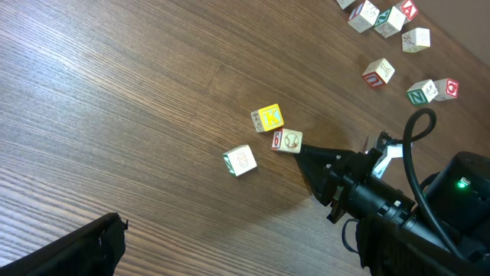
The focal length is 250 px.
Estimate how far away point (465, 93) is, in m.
0.485
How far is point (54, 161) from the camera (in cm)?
27.3
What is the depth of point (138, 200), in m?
0.298
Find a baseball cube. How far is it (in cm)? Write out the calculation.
Position in the image: (288, 138)
Edges: (273, 138), (301, 142)
Size in pixels = √((301 - 273)² + (142 - 138)²) = 28 px
Real size ≈ 3.7 cm
Depth = focal length · real size / size in pixels = 250 · 3.7 / 28 = 33.0 cm
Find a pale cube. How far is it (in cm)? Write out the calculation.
Position in the image: (239, 158)
Edges: (227, 166), (252, 155)
Size in pixels = √((252 - 227)² + (166 - 155)²) = 27 px
Real size ≈ 3.3 cm
Depth = focal length · real size / size in pixels = 250 · 3.3 / 27 = 30.6 cm
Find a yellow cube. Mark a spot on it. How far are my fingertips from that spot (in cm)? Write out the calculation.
Where the fingertips would meet: pixel (242, 226), depth ≈ 9.5 cm
Yellow cube: pixel (268, 119), depth ≈ 32.0 cm
Forward = object depth - fingertip depth = 32.0 - 9.5 = 22.5 cm
Right of the fingertips ≈ 3.0 cm
Down from the fingertips ≈ -5.8 cm
Distance = √(forward² + right² + down²) = √(22.5² + 3.0² + (-5.8)²) = 23.4 cm
